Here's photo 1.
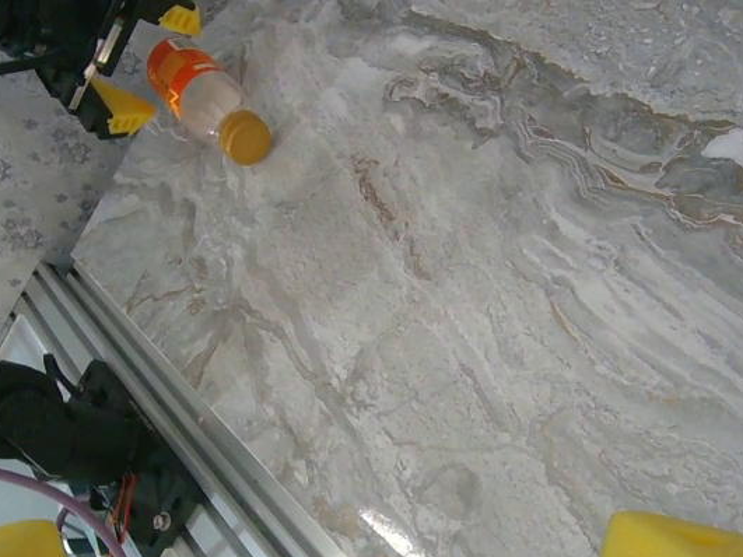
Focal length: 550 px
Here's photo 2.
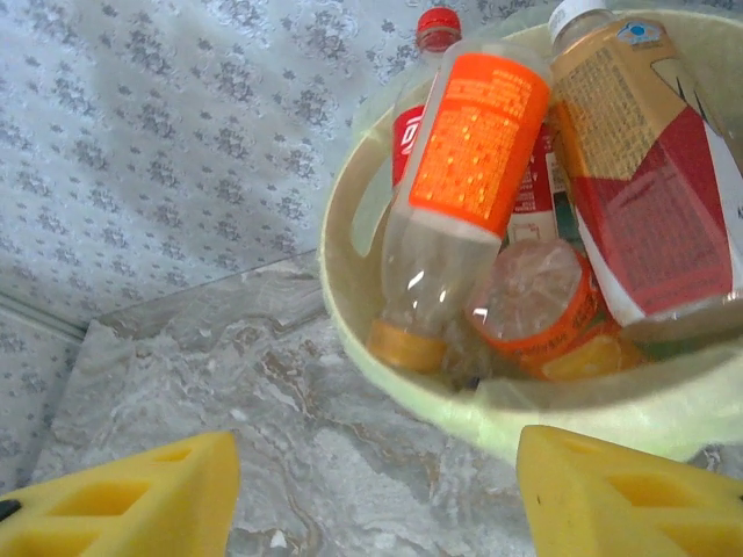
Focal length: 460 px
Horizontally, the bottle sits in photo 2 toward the right.
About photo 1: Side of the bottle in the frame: left.
